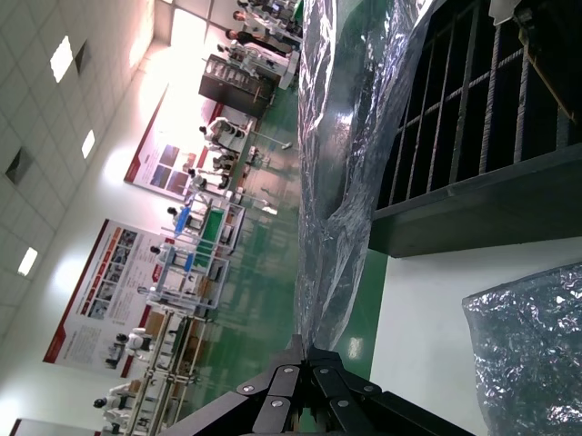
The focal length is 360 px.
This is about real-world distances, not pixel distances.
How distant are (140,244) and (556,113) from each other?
7.072 metres

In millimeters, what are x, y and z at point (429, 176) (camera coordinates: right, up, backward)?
(172, 48, -433)

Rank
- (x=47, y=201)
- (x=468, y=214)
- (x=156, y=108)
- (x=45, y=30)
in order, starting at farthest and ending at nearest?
(x=156, y=108) > (x=47, y=201) > (x=45, y=30) > (x=468, y=214)

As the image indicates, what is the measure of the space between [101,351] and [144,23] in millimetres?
6204

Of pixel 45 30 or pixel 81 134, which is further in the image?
pixel 81 134

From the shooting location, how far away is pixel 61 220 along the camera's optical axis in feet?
20.973

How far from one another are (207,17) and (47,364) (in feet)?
22.854

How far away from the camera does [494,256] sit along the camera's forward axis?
0.461 m

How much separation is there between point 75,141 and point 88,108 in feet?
1.951

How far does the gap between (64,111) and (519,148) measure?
628.8 centimetres

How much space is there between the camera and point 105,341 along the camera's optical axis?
6211mm

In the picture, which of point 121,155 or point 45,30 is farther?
point 121,155

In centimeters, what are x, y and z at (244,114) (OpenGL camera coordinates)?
(-95.0, 217.6, -764.9)

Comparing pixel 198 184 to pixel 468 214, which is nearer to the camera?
pixel 468 214

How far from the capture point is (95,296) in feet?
20.694

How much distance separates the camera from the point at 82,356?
6052 mm

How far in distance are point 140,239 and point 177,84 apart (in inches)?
129.98

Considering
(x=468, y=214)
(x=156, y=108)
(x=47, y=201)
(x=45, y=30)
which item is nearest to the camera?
(x=468, y=214)

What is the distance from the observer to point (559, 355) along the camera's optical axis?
33.2 cm

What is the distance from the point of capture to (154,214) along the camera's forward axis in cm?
686.3

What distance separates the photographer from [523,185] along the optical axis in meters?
0.300

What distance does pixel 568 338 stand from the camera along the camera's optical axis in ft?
1.085

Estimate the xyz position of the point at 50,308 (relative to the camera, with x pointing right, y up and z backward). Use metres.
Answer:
(-4.074, -1.577, -6.042)
